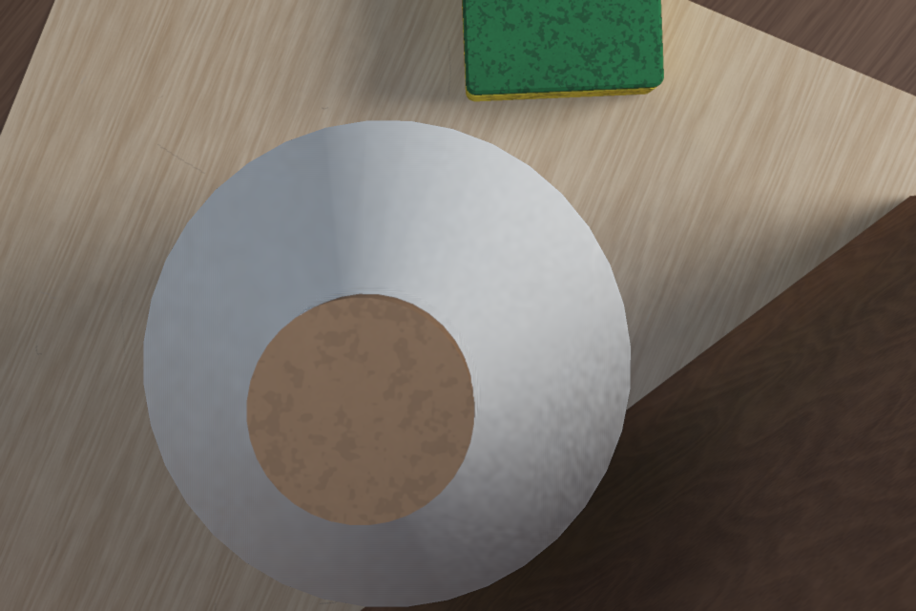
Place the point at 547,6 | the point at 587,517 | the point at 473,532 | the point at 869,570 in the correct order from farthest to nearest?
the point at 547,6 → the point at 587,517 → the point at 473,532 → the point at 869,570

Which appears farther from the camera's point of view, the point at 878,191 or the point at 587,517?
the point at 878,191

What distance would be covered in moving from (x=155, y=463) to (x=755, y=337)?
0.647ft

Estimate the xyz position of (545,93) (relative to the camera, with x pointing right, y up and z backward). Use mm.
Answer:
(27, 66, -497)

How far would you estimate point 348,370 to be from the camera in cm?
21.0

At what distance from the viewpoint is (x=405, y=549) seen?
260 millimetres

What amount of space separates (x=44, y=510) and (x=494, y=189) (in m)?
0.30

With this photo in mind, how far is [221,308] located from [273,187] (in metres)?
0.03

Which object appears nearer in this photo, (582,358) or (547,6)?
(582,358)

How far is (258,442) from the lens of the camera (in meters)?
0.21

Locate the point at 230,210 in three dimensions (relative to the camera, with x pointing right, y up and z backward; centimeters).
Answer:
(-3.9, 1.6, -27.7)

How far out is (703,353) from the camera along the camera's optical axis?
0.52 m

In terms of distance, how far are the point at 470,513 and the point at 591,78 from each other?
25.8 cm

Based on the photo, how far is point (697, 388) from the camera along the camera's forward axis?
0.47 metres

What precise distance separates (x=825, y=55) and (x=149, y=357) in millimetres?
304

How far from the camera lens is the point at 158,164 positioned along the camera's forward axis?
0.52 meters

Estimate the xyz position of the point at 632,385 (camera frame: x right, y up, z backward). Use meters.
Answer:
(0.057, -0.026, -0.522)

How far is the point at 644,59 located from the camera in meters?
0.49

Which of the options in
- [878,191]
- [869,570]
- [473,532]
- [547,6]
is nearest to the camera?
[869,570]

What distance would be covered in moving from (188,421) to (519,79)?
0.806 ft

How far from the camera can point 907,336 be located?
0.35m

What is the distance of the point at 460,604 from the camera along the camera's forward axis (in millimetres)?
424

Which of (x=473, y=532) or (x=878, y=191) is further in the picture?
(x=878, y=191)
